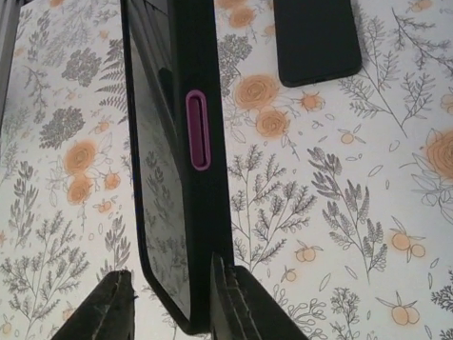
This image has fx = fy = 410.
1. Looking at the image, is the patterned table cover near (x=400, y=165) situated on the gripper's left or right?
Right
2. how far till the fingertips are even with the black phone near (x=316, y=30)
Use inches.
12.9 inches
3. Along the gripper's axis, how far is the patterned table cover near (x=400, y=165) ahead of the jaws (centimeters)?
19.7 centimeters
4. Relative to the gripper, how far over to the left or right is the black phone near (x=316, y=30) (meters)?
0.126 meters right
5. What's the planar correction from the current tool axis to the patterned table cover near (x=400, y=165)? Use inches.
6.3 inches right, 2.7 inches down
